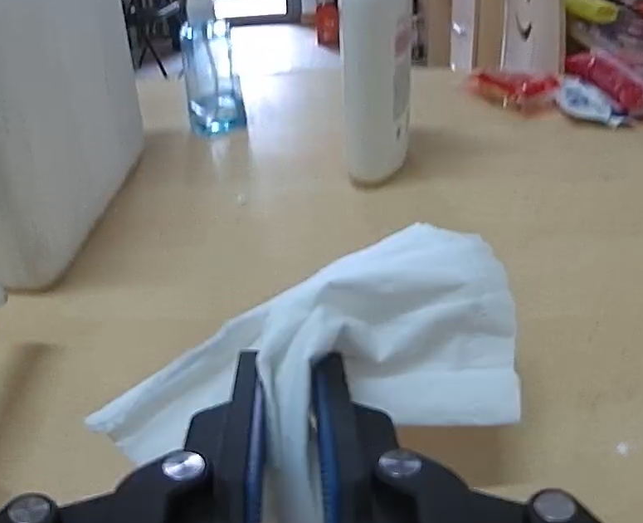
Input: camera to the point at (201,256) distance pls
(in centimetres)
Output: Estimated at 26.7 centimetres.
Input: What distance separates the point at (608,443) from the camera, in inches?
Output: I'd estimate 6.6 inches.
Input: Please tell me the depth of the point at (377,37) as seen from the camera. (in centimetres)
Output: Close to 25.8 centimetres.
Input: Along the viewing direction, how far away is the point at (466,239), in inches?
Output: Maybe 5.9 inches.
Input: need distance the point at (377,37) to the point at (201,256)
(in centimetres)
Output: 15.3 centimetres or so.
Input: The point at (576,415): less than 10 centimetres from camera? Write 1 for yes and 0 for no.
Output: 0
